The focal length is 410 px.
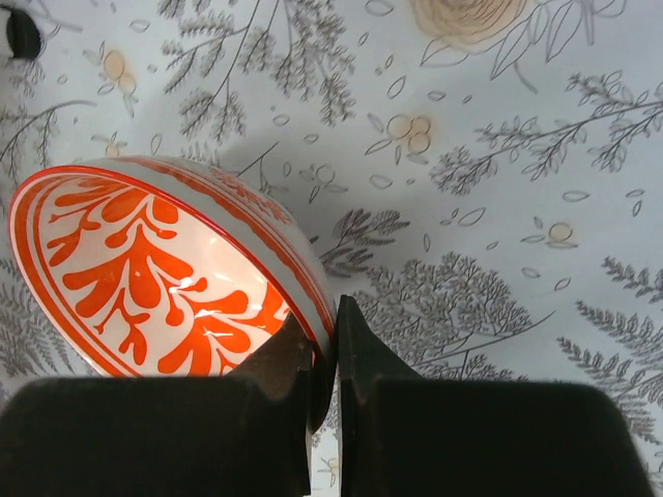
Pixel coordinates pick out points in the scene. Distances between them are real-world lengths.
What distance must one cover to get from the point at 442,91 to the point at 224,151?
0.098 metres

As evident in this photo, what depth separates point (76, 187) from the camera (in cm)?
12.8

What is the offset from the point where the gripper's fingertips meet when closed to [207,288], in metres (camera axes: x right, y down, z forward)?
(-0.049, -0.005, 0.015)

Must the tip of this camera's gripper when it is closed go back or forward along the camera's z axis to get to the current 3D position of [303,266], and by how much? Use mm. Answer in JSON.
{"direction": "back", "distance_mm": 37}

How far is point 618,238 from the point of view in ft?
0.476

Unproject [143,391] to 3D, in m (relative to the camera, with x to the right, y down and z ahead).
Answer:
(-0.016, 0.012, 0.034)

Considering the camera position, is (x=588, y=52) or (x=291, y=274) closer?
(x=291, y=274)

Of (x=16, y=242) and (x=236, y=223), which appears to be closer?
(x=236, y=223)

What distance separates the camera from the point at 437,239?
6.60 inches

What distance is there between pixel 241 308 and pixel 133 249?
48 millimetres

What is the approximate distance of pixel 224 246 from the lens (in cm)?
15.9

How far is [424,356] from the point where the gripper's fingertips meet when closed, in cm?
6.7

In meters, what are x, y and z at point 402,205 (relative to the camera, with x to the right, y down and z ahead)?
(0.029, -0.020, 0.167)

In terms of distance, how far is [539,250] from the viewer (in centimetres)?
15.6

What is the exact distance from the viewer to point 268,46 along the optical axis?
6.34 inches

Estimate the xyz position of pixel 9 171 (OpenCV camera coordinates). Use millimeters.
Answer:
(-191, -48, 238)

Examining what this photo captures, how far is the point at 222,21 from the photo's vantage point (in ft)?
0.537

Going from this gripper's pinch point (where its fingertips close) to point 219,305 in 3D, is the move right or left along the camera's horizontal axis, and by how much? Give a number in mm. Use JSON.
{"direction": "left", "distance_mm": 44}

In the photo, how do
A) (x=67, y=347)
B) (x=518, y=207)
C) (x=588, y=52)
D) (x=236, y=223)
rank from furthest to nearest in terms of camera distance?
(x=67, y=347)
(x=518, y=207)
(x=588, y=52)
(x=236, y=223)

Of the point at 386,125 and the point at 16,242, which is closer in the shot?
the point at 16,242

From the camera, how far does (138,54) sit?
0.182 meters

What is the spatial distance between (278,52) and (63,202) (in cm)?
9.6

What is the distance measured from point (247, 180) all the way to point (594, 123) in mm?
138

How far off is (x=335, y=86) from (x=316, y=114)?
0.043 feet

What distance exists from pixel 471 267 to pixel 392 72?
83 millimetres

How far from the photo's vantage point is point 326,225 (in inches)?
7.17

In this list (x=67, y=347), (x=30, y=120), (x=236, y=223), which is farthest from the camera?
(x=67, y=347)
